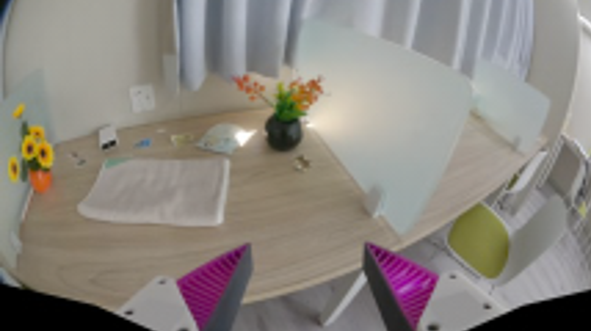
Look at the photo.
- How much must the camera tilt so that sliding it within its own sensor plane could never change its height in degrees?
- 51 deg.
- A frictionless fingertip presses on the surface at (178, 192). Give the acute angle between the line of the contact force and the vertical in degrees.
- 4 deg.
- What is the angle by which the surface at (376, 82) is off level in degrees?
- 87 deg.
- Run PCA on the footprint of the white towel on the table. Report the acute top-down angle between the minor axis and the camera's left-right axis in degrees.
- 77 deg.
